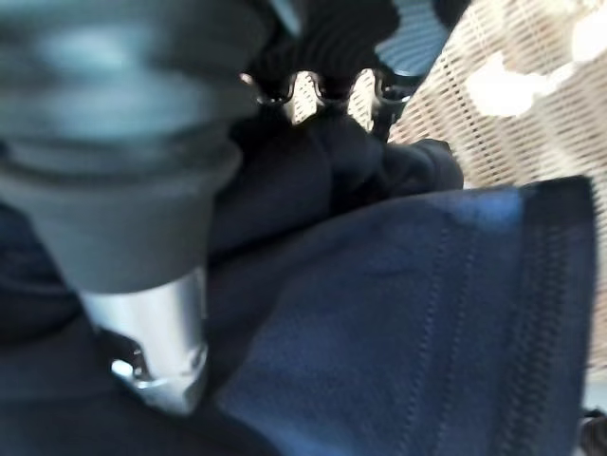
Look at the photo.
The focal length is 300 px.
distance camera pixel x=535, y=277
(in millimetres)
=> 64 mm
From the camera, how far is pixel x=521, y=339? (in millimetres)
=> 61 mm
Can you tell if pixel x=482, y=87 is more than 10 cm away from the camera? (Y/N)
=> Y
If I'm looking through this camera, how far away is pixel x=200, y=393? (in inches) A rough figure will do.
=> 3 in
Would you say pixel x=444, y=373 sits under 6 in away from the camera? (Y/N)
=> Y
